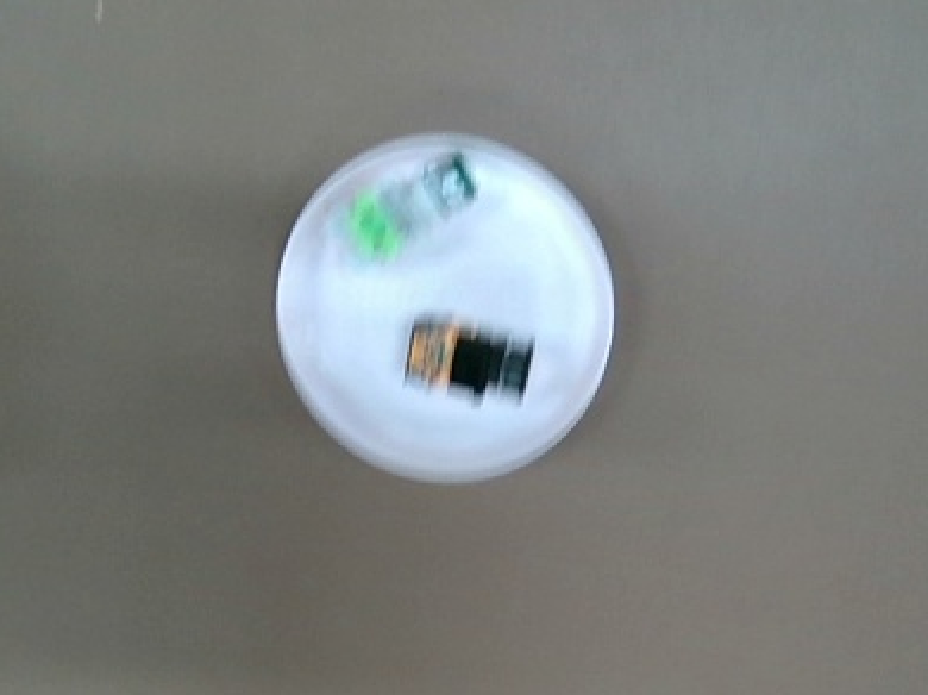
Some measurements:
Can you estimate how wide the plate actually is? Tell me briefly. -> About 7.3 inches across.
